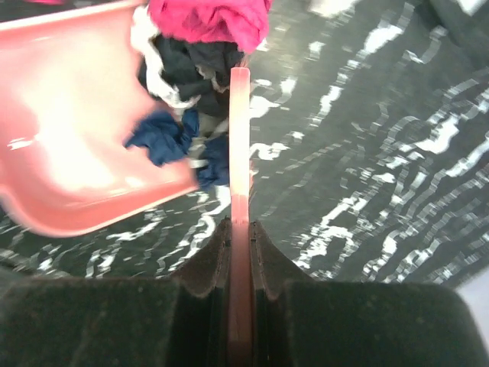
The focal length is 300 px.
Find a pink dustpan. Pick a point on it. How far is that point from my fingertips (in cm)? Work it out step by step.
Where the fingertips would meet: pixel (241, 226), depth ~ 14.9 cm
Pink dustpan: pixel (69, 153), depth ~ 22.4 cm
Ahead = object depth - fingertip depth = 22.4 - 14.9 = 7.5 cm
Right of the fingertips ~ -13.1 cm
Down from the fingertips ~ -4.5 cm
Total distance = sqrt(ahead**2 + right**2 + down**2) = sqrt(7.5**2 + (-13.1)**2 + (-4.5)**2) = 15.8 cm
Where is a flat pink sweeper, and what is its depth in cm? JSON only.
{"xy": [239, 130], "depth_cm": 11.7}
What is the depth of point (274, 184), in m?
0.287
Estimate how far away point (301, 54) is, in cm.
22.9
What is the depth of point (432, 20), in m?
0.231
